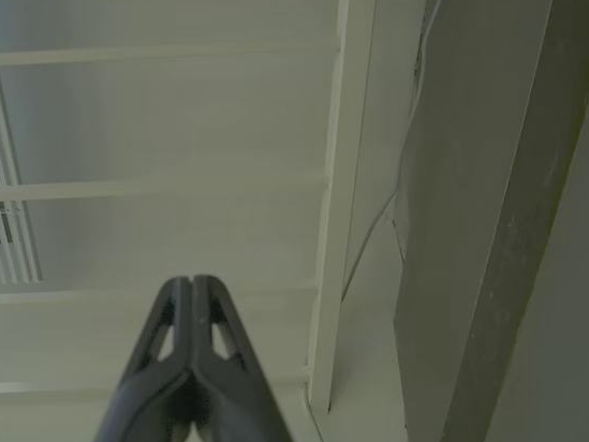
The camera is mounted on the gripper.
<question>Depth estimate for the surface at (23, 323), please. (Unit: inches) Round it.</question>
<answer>Around 38 inches</answer>
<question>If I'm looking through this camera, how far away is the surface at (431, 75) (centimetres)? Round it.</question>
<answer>Around 89 centimetres</answer>
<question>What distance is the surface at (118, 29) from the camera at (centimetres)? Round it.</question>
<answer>Around 88 centimetres</answer>
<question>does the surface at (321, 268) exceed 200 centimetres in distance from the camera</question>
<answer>No</answer>
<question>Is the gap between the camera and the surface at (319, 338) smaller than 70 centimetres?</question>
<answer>No</answer>
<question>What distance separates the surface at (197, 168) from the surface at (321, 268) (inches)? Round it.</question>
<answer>Around 13 inches</answer>
